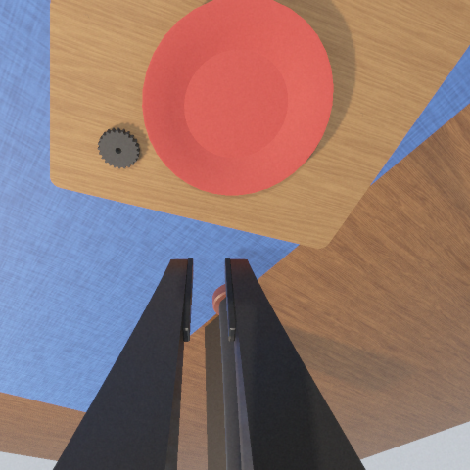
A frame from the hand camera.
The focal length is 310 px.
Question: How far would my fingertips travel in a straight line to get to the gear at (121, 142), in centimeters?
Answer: About 31.5 cm.

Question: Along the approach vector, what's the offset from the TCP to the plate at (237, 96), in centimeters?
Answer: About 30.0 cm.

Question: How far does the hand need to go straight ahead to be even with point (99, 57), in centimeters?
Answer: About 29.9 cm.

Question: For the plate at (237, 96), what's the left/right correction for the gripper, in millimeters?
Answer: Right 34 mm.

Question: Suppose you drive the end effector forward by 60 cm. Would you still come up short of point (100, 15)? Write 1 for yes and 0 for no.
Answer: 0

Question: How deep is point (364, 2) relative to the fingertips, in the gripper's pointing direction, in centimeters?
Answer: About 30.6 cm.

